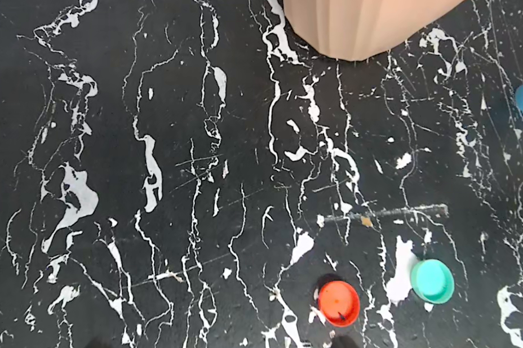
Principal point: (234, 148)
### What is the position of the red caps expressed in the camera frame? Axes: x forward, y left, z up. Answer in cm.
(25.1, -7.5, -9.9)

